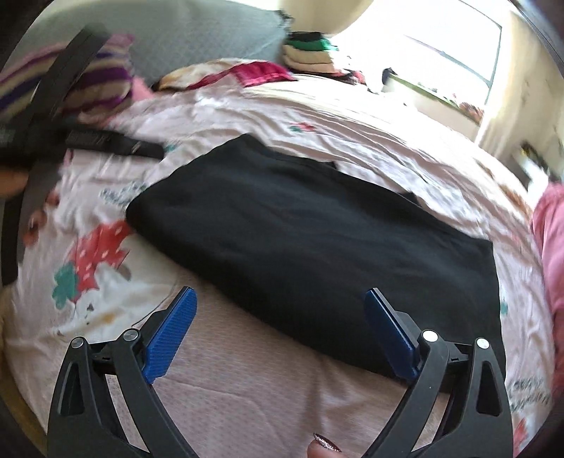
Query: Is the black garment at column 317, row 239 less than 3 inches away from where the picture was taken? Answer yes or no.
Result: no
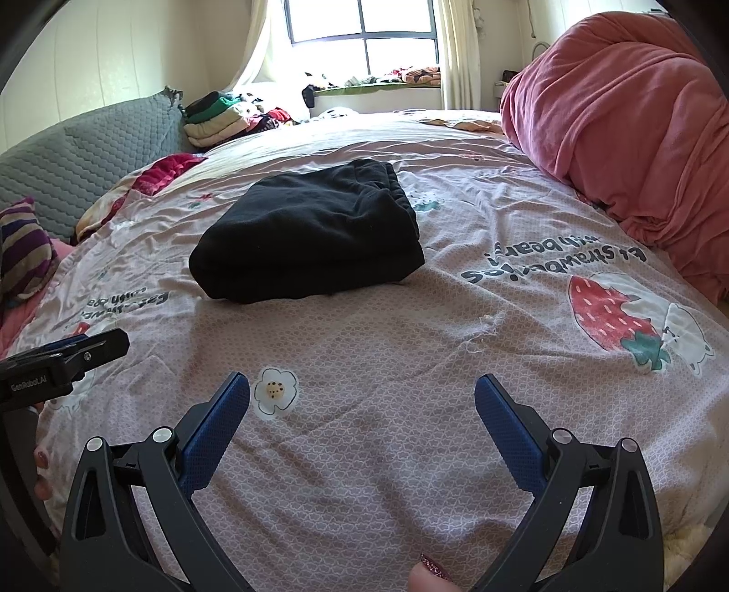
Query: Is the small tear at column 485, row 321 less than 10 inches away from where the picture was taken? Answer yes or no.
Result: yes
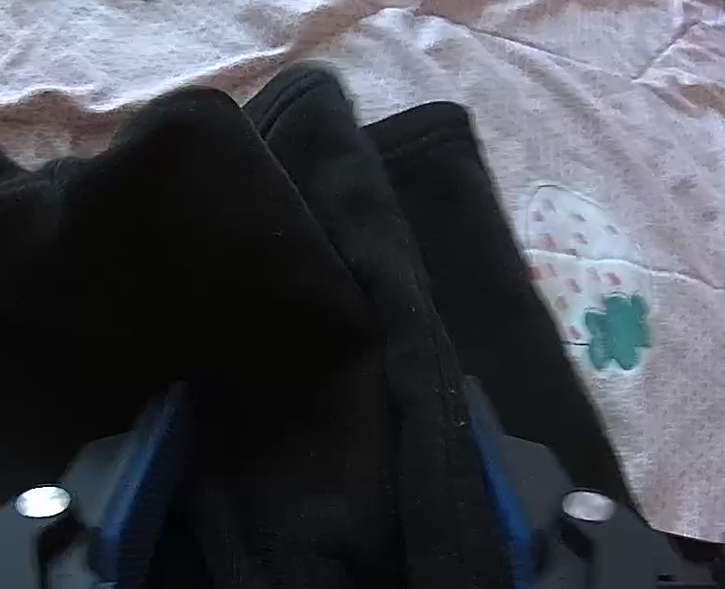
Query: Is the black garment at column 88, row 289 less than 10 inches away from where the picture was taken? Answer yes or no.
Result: yes
